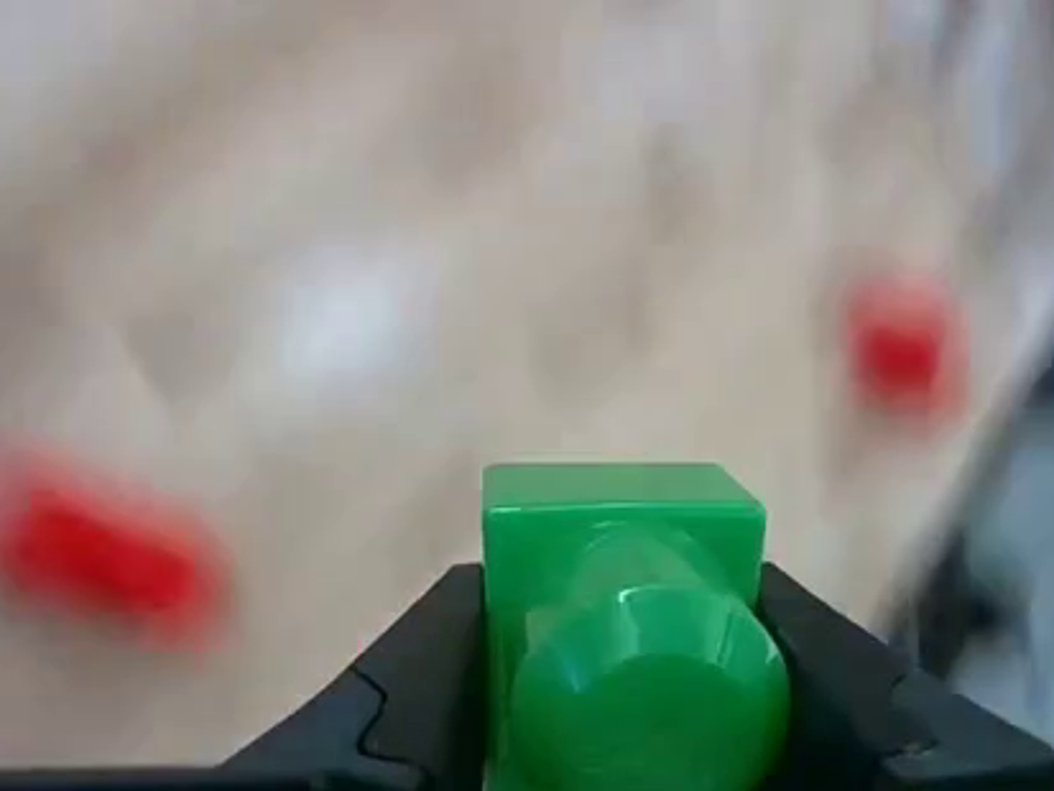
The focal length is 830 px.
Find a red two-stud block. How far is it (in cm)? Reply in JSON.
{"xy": [103, 549], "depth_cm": 24.2}
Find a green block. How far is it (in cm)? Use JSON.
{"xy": [636, 723], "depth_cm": 7.0}
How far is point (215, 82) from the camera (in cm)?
27.3
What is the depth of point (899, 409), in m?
0.452
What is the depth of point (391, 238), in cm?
30.3
